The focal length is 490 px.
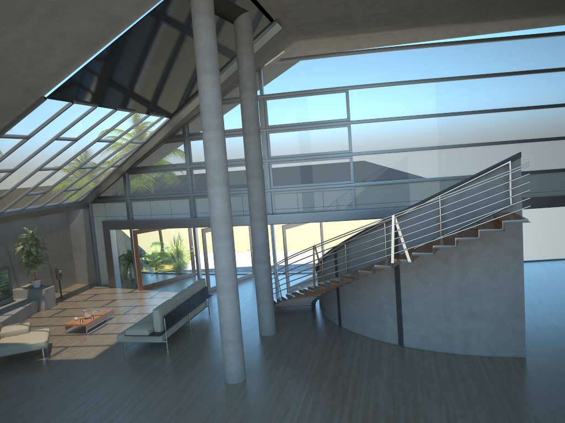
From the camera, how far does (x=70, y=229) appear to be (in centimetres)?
1731

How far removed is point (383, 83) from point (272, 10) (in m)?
4.25

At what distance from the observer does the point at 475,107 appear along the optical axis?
1360 cm

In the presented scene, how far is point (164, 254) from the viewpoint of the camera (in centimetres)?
1643

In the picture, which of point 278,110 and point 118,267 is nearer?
point 278,110

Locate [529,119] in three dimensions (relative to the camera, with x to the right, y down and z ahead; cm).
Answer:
(685, -254, 1355)

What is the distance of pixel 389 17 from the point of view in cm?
1207

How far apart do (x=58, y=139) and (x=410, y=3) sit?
8.33 m

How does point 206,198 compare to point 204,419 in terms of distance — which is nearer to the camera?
point 204,419

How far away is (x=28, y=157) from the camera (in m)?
10.6

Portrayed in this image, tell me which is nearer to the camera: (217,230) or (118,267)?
(217,230)

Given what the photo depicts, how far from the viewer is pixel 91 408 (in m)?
8.02

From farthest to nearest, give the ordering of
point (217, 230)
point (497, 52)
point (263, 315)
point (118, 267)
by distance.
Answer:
point (118, 267) > point (497, 52) > point (263, 315) > point (217, 230)

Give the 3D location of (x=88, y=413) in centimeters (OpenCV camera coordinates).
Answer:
(-311, 325, 786)

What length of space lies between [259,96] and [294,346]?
24.5ft

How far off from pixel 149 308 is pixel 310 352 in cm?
584

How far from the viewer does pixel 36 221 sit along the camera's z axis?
1571cm

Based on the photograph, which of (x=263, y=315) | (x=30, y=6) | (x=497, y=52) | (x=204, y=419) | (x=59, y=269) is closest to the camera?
(x=30, y=6)

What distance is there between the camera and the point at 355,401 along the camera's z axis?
24.9 ft

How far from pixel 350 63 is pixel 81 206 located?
9.88 meters

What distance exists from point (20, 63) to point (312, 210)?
875 cm

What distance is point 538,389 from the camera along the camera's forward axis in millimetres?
7552

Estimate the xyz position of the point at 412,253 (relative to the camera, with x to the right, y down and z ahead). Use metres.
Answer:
(2.13, 0.69, 8.03)
